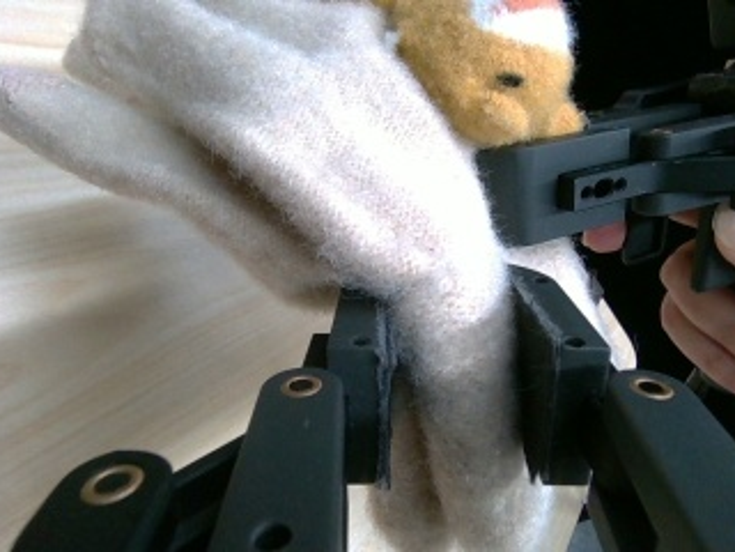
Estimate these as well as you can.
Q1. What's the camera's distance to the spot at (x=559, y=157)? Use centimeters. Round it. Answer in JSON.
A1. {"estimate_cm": 11}

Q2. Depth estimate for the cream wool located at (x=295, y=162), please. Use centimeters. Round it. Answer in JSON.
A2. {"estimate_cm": 8}

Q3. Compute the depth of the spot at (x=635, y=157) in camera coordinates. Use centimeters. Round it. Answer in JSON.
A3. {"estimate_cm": 12}

